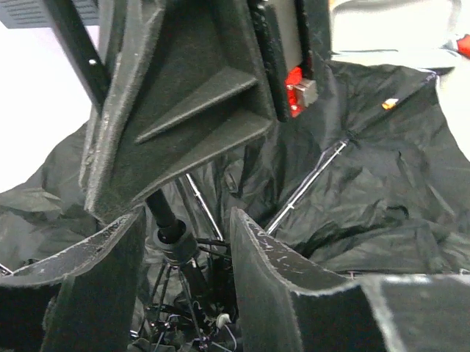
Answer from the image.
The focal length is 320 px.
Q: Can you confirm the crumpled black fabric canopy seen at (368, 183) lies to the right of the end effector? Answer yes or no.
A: Yes
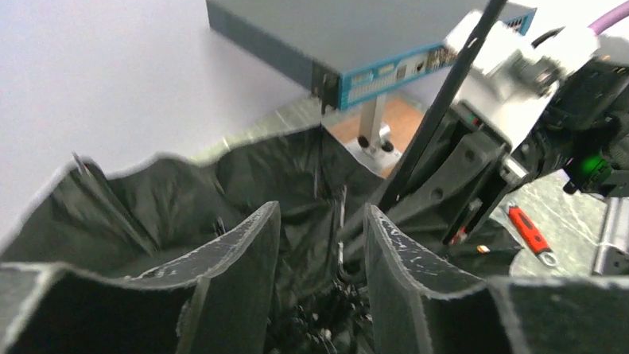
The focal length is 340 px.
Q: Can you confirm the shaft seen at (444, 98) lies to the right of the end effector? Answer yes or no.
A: Yes
